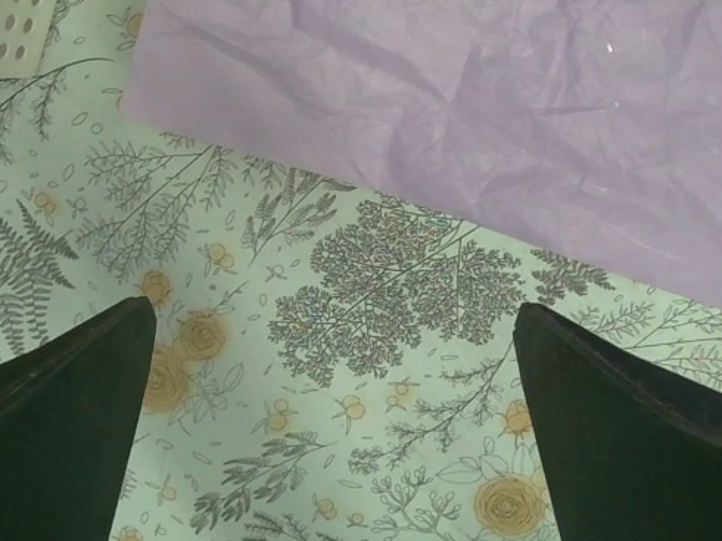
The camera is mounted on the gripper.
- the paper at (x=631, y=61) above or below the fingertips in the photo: above
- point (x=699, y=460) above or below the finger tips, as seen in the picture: below
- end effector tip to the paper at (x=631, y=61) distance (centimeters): 23.9
